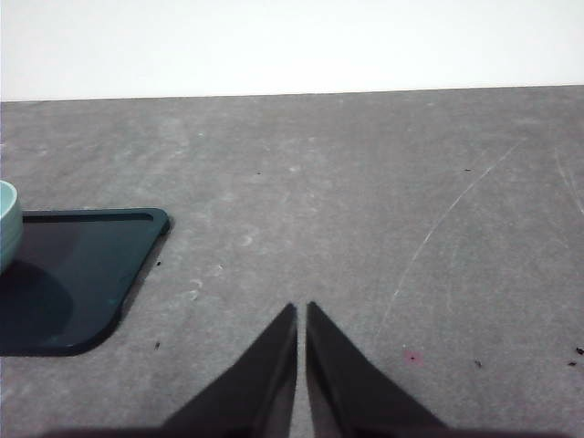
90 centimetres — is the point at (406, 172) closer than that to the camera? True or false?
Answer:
true
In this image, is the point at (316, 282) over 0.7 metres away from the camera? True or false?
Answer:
false
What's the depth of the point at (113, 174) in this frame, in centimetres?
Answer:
46.6 centimetres
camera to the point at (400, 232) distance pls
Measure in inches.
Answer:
13.8 inches
